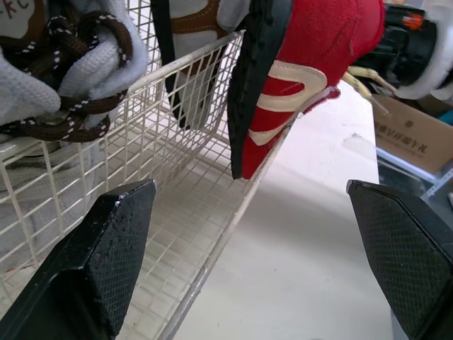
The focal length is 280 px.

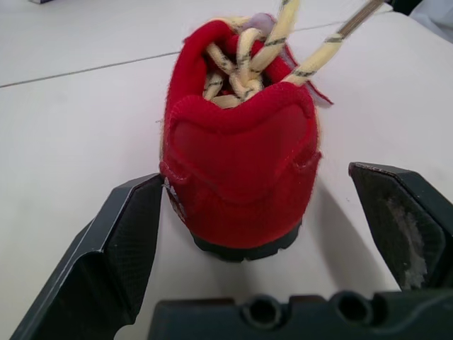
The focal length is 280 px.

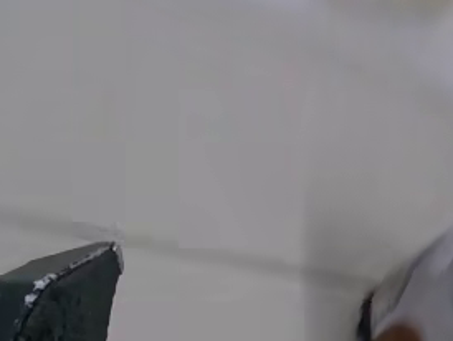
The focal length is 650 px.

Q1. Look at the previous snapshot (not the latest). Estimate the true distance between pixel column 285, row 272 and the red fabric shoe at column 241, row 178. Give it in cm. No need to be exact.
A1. 5 cm

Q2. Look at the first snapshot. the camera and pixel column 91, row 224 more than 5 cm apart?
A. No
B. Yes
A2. B

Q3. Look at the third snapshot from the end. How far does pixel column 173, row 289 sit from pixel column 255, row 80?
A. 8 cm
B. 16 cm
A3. B

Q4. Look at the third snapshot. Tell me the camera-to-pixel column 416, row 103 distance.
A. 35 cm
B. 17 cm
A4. A

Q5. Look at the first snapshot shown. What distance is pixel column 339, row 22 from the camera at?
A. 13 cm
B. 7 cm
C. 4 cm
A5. A

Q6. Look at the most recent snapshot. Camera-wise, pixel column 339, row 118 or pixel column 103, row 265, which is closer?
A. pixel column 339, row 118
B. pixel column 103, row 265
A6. B

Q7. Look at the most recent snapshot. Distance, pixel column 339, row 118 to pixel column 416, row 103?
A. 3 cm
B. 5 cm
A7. B

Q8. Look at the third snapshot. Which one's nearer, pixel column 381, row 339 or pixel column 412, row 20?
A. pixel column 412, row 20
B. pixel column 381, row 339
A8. B

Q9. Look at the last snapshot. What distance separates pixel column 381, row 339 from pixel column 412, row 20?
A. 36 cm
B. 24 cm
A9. B

